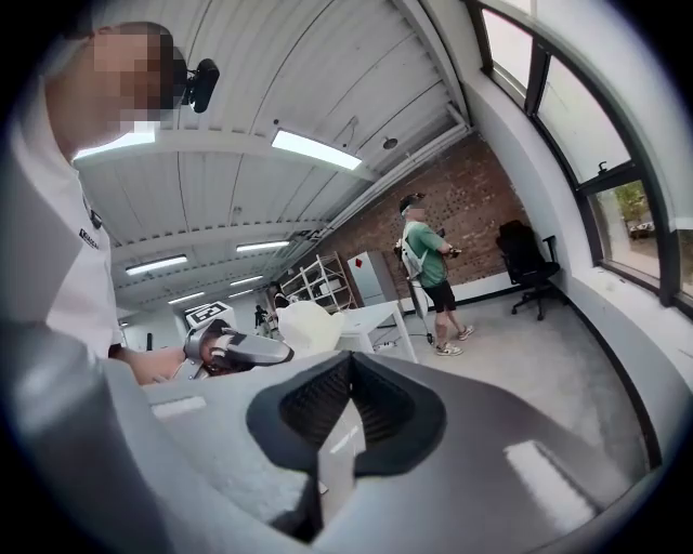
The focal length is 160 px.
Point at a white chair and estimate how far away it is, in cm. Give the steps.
Location: (306, 325)
Endpoints: (279, 333), (343, 320)
Span in the image = sqrt((343 - 279)**2 + (333 - 320)**2) = 65 px
Physical span ~ 8.6 cm
Distance = focal length * physical span / span in the image = 160 * 8.6 / 65 = 21.2 cm
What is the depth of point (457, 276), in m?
2.437
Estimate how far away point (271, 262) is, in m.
5.119
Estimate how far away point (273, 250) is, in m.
4.528
